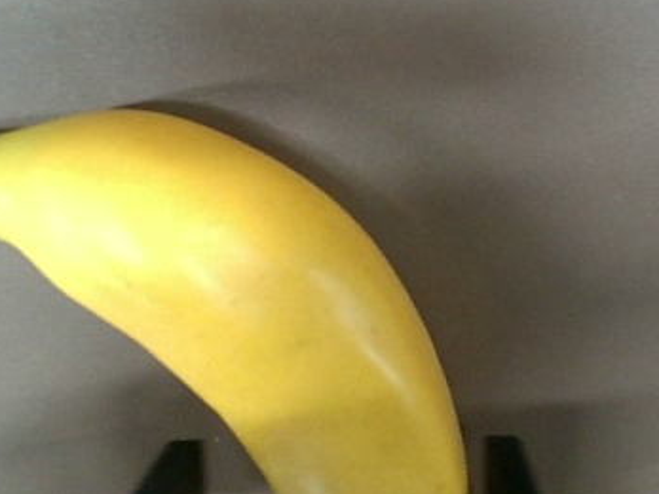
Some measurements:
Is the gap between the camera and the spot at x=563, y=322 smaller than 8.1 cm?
no
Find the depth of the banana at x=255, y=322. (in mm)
119
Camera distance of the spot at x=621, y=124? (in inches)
5.2
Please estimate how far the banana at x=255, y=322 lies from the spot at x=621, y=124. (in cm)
7.6
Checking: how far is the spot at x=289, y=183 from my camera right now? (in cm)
12.7
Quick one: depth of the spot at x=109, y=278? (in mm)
123
